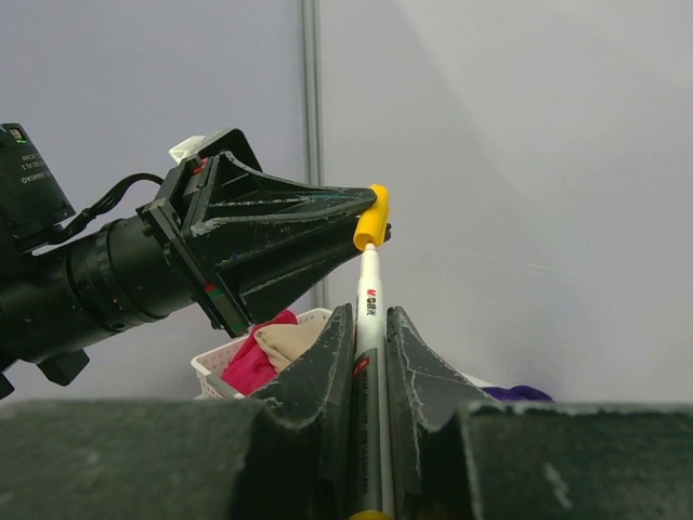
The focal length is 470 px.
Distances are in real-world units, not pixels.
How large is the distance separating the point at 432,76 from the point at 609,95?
286 mm

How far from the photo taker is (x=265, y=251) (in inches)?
8.69

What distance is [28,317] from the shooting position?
9.84 inches

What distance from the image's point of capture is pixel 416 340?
110 millimetres

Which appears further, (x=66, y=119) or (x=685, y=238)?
(x=66, y=119)

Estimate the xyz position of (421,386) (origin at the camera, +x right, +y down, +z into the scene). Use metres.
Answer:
(0.013, 0.022, 0.082)

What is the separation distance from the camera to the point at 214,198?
0.796ft

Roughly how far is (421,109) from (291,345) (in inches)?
18.27

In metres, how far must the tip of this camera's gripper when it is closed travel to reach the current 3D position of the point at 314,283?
0.087

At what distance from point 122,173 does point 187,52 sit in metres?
0.220

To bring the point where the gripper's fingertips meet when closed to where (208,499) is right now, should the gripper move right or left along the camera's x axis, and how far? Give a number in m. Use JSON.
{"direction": "left", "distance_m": 0.017}

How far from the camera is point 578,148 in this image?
665mm

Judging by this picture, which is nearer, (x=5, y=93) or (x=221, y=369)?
(x=5, y=93)

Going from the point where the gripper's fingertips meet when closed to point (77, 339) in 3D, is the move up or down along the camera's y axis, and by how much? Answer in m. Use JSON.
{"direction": "down", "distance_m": 0.026}

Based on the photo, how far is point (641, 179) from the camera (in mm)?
621

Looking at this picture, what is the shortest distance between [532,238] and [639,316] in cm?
19.5

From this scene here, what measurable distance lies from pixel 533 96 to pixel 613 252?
10.36 inches

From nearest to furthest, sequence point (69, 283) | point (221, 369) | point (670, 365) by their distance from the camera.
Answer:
1. point (69, 283)
2. point (670, 365)
3. point (221, 369)

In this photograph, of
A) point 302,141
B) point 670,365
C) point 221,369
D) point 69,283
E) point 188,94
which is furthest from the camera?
point 302,141

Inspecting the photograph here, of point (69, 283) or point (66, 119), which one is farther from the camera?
point (66, 119)

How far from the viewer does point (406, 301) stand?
3.094 feet

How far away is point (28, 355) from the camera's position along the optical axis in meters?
0.260

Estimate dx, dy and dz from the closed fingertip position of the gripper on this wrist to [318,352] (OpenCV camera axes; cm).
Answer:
(-1.4, 0.3, -4.6)

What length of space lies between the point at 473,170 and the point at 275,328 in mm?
437

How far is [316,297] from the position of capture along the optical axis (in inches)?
43.04

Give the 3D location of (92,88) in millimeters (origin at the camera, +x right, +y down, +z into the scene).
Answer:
(-350, -237, 667)

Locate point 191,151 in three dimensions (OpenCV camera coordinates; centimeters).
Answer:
(-9.9, -7.0, 30.6)
